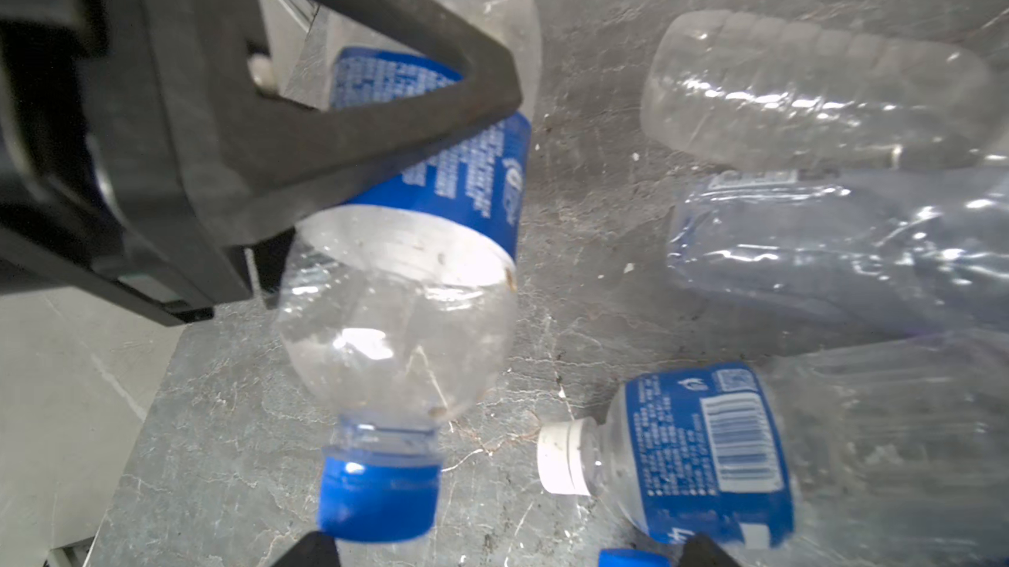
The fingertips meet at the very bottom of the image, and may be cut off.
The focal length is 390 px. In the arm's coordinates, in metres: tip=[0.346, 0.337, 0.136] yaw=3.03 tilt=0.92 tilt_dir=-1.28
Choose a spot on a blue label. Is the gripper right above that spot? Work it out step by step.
Blue label: pixel (714, 479)
Going straight down, the gripper lands at: (616, 514)
Offset right in the image ~ 0.048 m
Offset up in the image ~ 0.014 m
Image right, in the arm's axes = (cos(yaw), sin(yaw)) = (cos(3.03), sin(3.03)) = (-0.994, 0.111)
Image up, in the arm's axes = (-sin(yaw), cos(yaw)) = (-0.111, -0.994)
Move = offset right * image right + offset up * image up = 0.048 * (-0.994, 0.111) + 0.014 * (-0.111, -0.994) = (-0.049, -0.009) m
Goal = tip + move = (0.346, 0.337) + (-0.049, -0.009) = (0.297, 0.328) m
Distance to move = sqrt((-0.049)**2 + (-0.009)**2) = 0.050 m
Lined up (within 0.02 m)? 0.050 >= 0.02, so no
